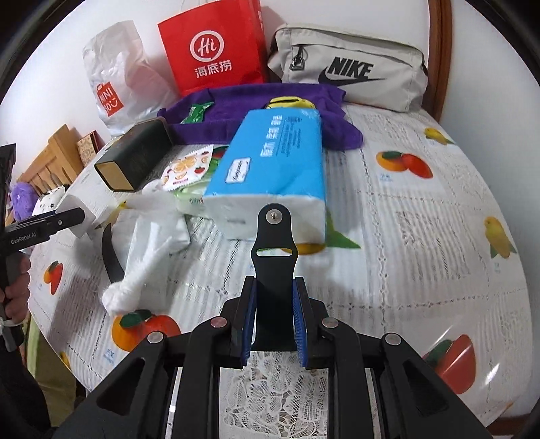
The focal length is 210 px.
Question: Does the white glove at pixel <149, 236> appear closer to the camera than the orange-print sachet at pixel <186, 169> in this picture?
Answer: Yes.

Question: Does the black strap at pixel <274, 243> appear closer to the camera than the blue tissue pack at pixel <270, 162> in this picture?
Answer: Yes.

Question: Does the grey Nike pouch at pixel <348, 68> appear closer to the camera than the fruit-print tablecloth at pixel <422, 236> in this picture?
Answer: No.

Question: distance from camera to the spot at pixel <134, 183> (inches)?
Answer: Looks like 9.7 in.

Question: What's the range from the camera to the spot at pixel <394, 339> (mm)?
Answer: Somewhere near 60 mm.

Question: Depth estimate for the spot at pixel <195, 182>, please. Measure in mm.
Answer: The camera is 193 mm from the spot at pixel <195, 182>.

